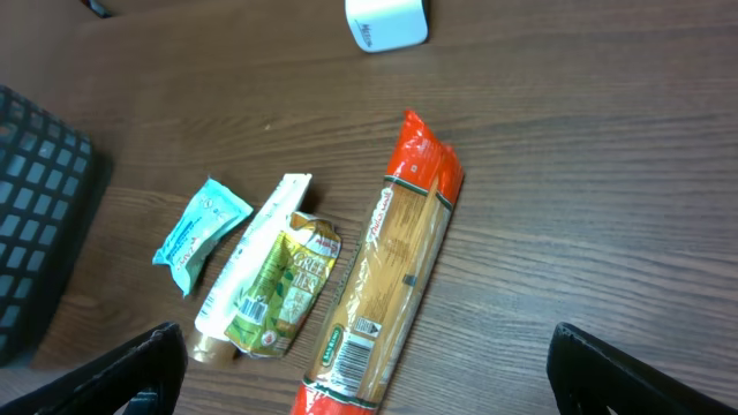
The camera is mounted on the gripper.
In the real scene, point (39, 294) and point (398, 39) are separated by 58.5 cm, point to point.
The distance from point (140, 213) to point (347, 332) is 40.1 cm.
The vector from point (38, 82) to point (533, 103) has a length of 102.6 cm.
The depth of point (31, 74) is 86.0 cm.
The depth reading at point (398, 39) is 44.3 cm.
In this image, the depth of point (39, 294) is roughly 50.8 cm.
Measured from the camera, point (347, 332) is 29.3 cm away.
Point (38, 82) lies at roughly 83.0 cm from the camera.
